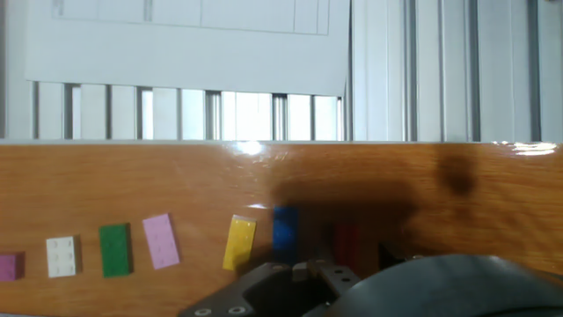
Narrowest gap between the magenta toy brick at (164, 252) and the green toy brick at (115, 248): 0.9 cm
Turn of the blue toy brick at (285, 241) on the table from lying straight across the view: 90 deg
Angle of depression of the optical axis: 86 deg
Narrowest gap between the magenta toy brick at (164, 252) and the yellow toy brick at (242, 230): 2.8 cm
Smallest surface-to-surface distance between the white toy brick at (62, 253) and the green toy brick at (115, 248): 1.5 cm
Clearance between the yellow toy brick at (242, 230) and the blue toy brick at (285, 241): 1.2 cm
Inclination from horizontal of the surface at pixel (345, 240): 4 deg
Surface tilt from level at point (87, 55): 2 deg
